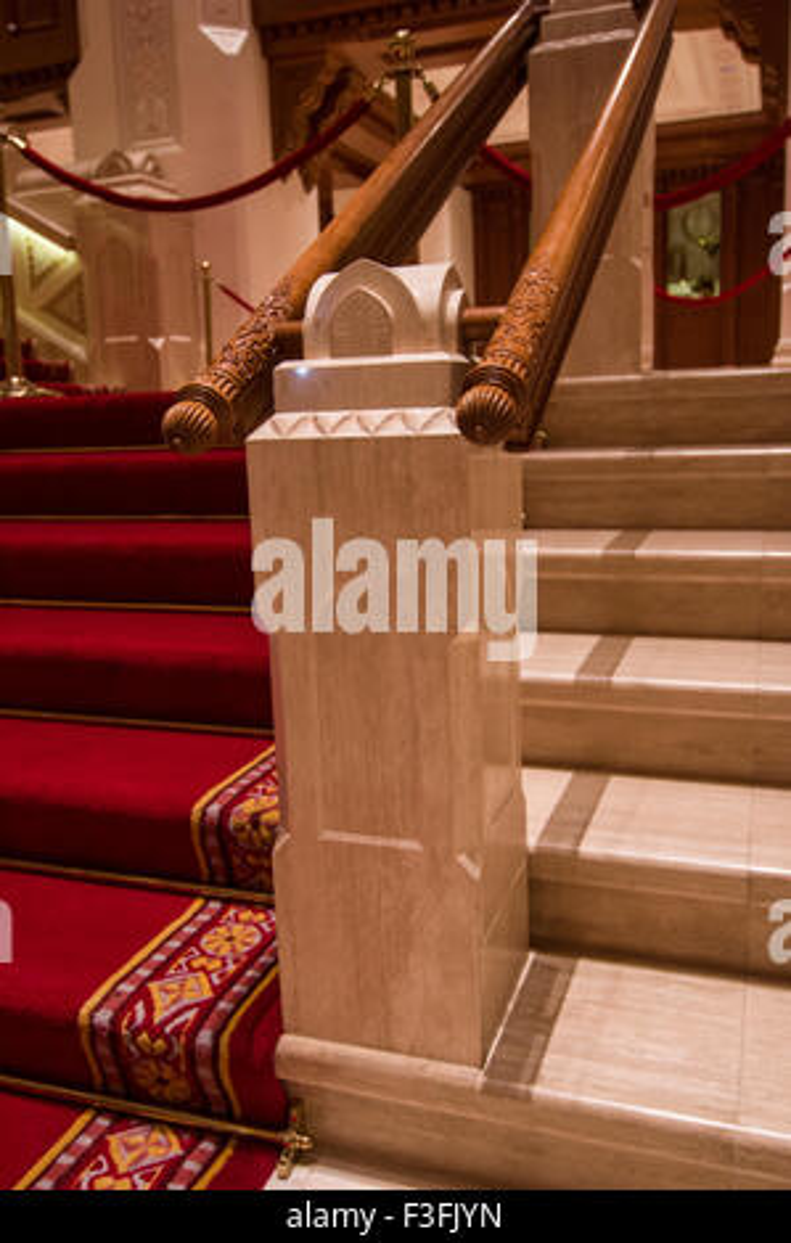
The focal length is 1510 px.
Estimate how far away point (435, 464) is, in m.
2.073
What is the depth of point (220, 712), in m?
3.153
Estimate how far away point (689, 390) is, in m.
3.776
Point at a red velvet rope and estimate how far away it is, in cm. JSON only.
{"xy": [210, 197], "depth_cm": 523.6}
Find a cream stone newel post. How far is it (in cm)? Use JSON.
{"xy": [392, 699], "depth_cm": 215.9}
